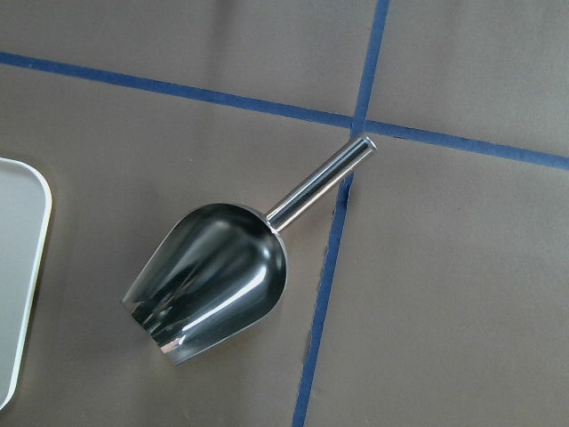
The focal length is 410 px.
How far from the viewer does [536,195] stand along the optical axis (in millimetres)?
342

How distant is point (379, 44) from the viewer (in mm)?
347

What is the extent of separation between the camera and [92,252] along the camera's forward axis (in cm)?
35.6

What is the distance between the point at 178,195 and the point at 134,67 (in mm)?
117

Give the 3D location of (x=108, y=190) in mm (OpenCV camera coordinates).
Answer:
(-153, -18, 355)

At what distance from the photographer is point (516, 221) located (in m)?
0.342

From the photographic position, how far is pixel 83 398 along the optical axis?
35.6 cm

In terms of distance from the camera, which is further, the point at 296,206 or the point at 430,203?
the point at 430,203

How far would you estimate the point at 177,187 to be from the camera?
353 mm

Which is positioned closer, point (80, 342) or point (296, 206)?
point (296, 206)

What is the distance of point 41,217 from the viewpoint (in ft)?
1.156

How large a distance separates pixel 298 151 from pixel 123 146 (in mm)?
151

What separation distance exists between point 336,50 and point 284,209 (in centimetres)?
14.9

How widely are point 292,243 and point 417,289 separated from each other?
0.368 ft

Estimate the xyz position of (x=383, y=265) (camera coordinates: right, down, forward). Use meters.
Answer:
(0.083, 0.045, 0.346)

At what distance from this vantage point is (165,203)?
0.354 m

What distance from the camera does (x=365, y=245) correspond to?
34.7 centimetres

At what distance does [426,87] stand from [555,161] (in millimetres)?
123

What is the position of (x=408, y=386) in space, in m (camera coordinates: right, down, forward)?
(0.103, 0.147, 0.346)

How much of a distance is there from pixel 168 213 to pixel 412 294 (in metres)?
0.218

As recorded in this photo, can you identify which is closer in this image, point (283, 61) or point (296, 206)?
point (296, 206)
